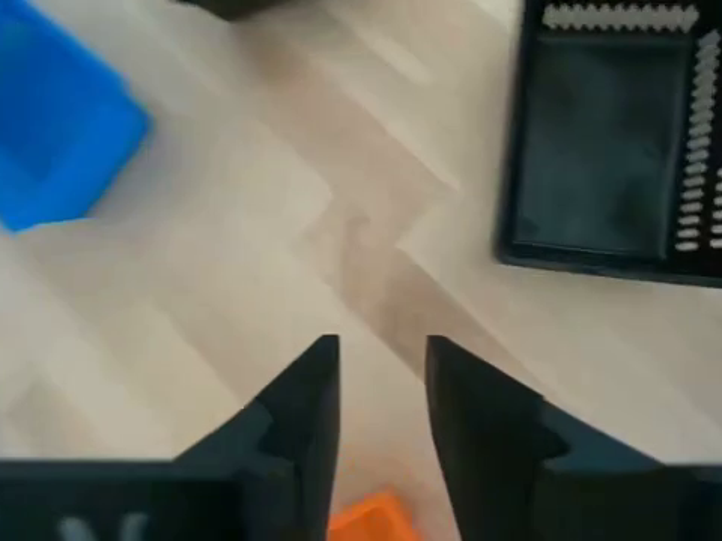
The spot at pixel (629, 53) appears at a camera distance of 28 cm.
In this photo, of the spot at pixel (92, 289) and the spot at pixel (573, 98), the more distant one is the spot at pixel (92, 289).
The distance from the camera to the spot at pixel (647, 293) comes out to 28 cm.
